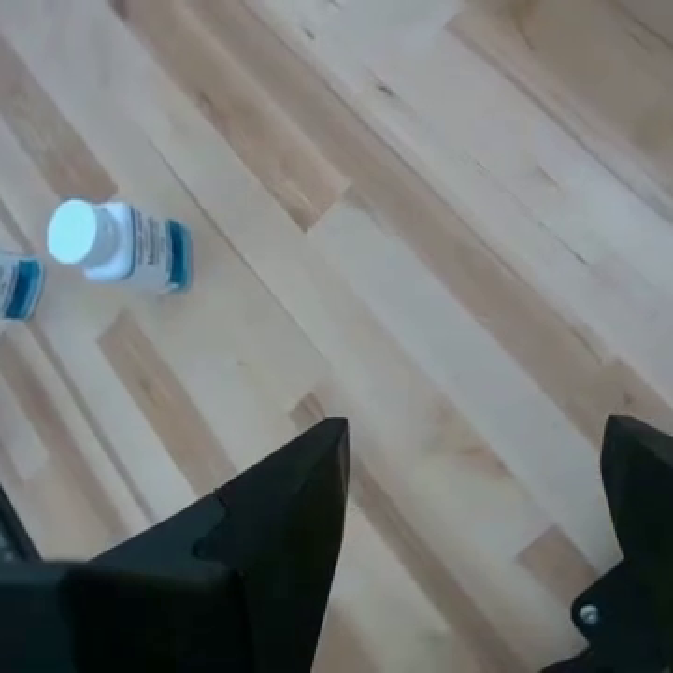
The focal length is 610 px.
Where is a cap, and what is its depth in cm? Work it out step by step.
Location: (81, 230)
Opposite edges: (79, 200), (79, 264)
Span in the image = 264 - 200 = 64 px
Real span ≈ 3.8 cm
Distance from the camera = focal length * real span / span in the image = 610 * 3.8 / 64 = 36.2 cm
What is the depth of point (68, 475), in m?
0.45
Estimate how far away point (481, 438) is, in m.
0.35
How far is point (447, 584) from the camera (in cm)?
34.8
